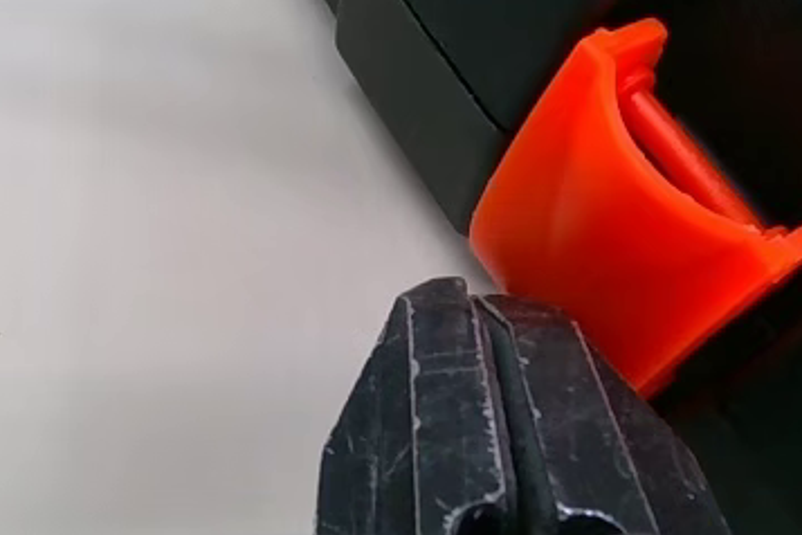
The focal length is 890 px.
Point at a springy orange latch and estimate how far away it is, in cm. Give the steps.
Location: (607, 219)
Edges: (537, 106), (728, 320)
Size in pixels = √((728 - 537)² + (320 - 106)²) = 287 px
Physical size ≈ 2.7 cm
Distance from the camera = focal length × physical size / size in pixels = 890 × 2.7 / 287 = 8.4 cm
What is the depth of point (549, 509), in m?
0.066
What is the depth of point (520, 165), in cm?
9.0
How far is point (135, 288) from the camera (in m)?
0.104
